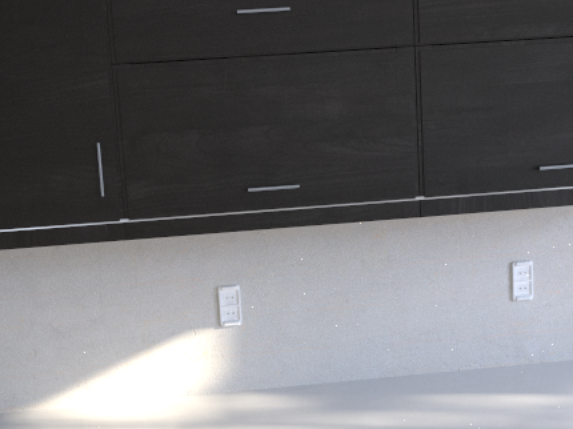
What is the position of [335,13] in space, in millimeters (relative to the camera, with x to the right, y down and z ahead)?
(113, -467, 2831)

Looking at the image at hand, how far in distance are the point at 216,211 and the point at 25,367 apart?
0.74 metres

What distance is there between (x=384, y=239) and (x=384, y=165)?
1.34 feet

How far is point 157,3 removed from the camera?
2763 millimetres

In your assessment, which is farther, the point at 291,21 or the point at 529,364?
the point at 529,364

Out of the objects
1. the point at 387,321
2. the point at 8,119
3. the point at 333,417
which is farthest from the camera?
the point at 387,321

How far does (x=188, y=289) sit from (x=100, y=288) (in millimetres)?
236

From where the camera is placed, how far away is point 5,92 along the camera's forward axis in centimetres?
273

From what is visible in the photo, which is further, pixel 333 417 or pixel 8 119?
pixel 333 417

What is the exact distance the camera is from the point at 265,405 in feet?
10.1

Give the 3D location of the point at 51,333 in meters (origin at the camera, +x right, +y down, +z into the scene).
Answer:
(-0.63, 0.32, 3.13)

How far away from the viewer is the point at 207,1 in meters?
2.78

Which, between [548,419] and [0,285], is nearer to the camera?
[548,419]

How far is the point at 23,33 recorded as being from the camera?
8.93 feet

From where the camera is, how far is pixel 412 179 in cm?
290

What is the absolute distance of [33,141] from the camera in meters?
2.75

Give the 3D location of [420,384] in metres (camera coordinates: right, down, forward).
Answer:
(0.36, 0.46, 3.20)

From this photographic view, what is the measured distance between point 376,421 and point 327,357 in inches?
16.5

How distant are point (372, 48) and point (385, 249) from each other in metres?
0.61

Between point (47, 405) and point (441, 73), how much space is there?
1.35m

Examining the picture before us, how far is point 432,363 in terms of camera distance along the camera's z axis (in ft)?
10.9

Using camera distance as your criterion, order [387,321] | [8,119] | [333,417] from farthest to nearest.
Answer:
[387,321]
[333,417]
[8,119]

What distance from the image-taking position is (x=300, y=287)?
10.6 ft
